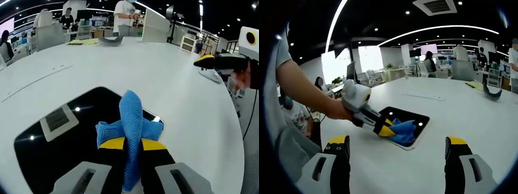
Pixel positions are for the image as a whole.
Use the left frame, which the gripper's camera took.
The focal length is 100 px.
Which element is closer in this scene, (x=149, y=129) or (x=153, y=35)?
(x=149, y=129)

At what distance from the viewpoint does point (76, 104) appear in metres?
0.168

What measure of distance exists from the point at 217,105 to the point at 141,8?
6.529m

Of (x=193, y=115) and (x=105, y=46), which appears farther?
(x=105, y=46)

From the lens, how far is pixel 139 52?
52.8cm

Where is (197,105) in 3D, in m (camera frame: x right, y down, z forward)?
(0.172, 0.022, 0.220)

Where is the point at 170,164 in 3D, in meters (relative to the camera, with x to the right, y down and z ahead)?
(0.029, 0.049, 0.059)

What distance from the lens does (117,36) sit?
4.206 ft

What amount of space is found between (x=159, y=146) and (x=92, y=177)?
6.5 centimetres

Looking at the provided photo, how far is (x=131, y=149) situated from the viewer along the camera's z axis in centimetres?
9.8

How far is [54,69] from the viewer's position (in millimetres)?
278

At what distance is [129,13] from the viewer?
3.741 feet

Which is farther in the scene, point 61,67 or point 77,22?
point 77,22

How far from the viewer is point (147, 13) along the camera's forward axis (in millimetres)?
725

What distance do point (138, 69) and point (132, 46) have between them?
0.429 metres

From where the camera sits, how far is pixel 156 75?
314 mm

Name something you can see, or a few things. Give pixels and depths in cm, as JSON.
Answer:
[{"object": "white table", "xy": [114, 67], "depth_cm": 32.5}]

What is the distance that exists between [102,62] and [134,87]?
0.601 ft
